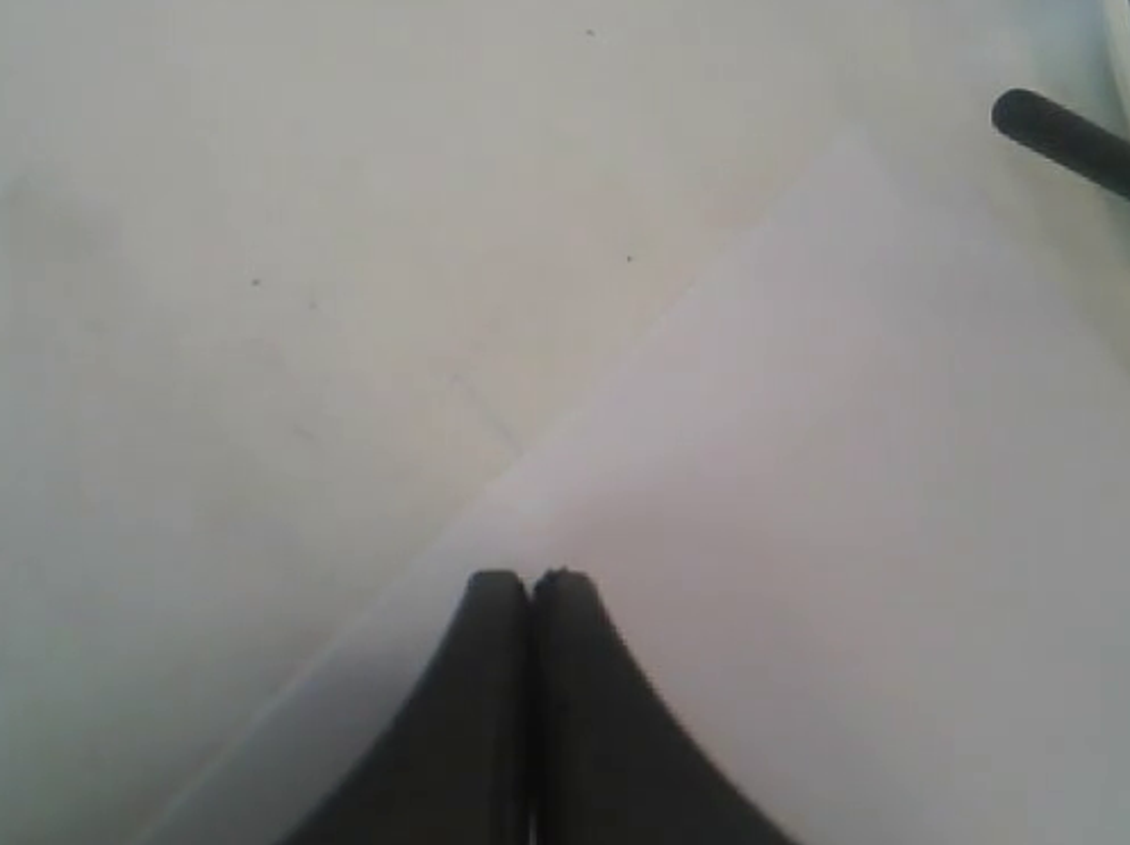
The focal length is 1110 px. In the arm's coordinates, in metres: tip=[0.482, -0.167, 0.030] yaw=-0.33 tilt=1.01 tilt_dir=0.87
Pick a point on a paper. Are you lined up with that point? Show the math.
Paper: pixel (883, 548)
Spot straight below the gripper: (509, 666)
Offset right in the image ≈ 0.062 m
Offset up in the image ≈ 0.025 m
Image right, in the arm's axes = (cos(yaw), sin(yaw)) = (cos(-0.33), sin(-0.33)) = (0.946, -0.324)
Image up, in the arm's axes = (-sin(yaw), cos(yaw)) = (0.324, 0.946)
Move = offset right × image right + offset up × image up = 0.062 × (0.946, -0.324) + 0.025 × (0.324, 0.946) = (0.067, 0.004) m
Target = tip + move = (0.482, -0.167) + (0.067, 0.004) = (0.549, -0.163) m
Distance to move = √(0.067² + 0.004²) = 0.067 m
Lined up (within 0.02 m)? 0.067 ≥ 0.02, so no
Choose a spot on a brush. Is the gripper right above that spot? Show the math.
Brush: pixel (1110, 162)
Spot straight below the gripper: (509, 666)
Offset right in the image ≈ 0.127 m
Offset up in the image ≈ 0.114 m
Image right, in the arm's axes = (cos(yaw), sin(yaw)) = (cos(-0.33), sin(-0.33)) = (0.946, -0.324)
Image up, in the arm's axes = (-sin(yaw), cos(yaw)) = (0.324, 0.946)
Move = offset right × image right + offset up × image up = 0.127 × (0.946, -0.324) + 0.114 × (0.324, 0.946) = (0.157, 0.067) m
Target = tip + move = (0.482, -0.167) + (0.157, 0.067) = (0.639, -0.100) m
Distance to move = √(0.157² + 0.067²) = 0.171 m
Lined up (within 0.02 m)? 0.171 ≥ 0.02, so no
